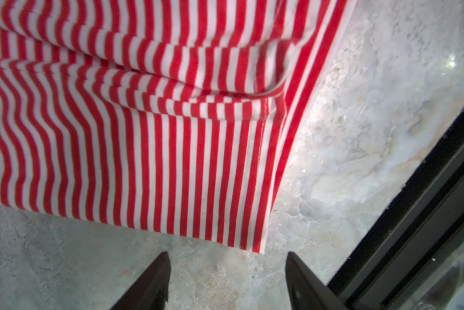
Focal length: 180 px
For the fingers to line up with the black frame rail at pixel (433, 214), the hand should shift 158 millimeters to the right.
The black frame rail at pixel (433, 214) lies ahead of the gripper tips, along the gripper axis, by 41 millimeters.
